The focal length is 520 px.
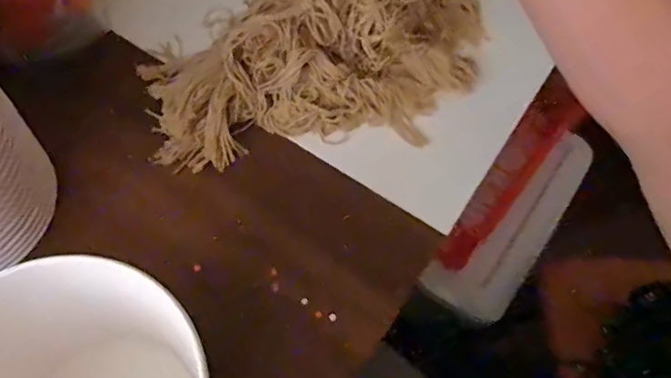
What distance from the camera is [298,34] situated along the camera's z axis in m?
0.466

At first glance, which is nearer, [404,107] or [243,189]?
[243,189]

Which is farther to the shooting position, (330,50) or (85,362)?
(330,50)

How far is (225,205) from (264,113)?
0.098m

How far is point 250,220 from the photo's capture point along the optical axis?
44.6 centimetres

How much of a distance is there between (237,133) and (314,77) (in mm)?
89

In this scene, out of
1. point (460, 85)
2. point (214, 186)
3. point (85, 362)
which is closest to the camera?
point (85, 362)

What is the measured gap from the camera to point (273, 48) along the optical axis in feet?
1.508

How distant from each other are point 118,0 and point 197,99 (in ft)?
0.830

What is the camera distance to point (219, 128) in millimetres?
470

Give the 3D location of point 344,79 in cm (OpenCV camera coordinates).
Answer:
(0.8, -10.3, 48.6)

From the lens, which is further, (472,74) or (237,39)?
(472,74)

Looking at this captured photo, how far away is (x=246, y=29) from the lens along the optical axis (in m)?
0.464

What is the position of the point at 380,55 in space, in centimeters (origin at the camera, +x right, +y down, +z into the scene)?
(4.2, -12.9, 49.8)

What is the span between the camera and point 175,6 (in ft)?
2.127

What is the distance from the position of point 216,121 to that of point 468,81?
24.8cm

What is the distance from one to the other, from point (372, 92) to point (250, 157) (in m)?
0.133

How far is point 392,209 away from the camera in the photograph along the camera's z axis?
0.466 metres

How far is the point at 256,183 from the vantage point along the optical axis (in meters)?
0.460

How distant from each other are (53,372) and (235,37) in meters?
0.309

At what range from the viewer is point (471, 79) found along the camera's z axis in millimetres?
515

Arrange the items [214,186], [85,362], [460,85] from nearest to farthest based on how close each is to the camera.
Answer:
[85,362] → [214,186] → [460,85]

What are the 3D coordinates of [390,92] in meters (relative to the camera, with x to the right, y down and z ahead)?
(0.052, -0.094, 0.507)
